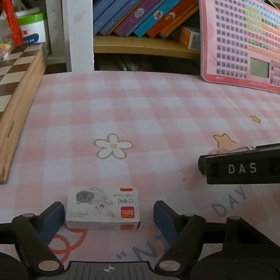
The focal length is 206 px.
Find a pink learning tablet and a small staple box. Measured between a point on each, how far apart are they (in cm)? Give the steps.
Pink learning tablet: at (250, 39), depth ≈ 30.3 cm
Small staple box: at (103, 209), depth ≈ 15.1 cm
Difference in the image plane ≈ 41.1 cm
Depth difference = 30.3 - 15.1 = 15.2 cm
Total distance = √(difference in the image plane² + depth difference²) = √(41.1² + 15.2²) = 43.8 cm
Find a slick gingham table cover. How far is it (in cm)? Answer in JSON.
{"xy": [137, 108], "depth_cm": 26.4}
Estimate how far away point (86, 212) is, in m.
0.150
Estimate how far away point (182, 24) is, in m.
0.351
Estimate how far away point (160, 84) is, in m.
0.315
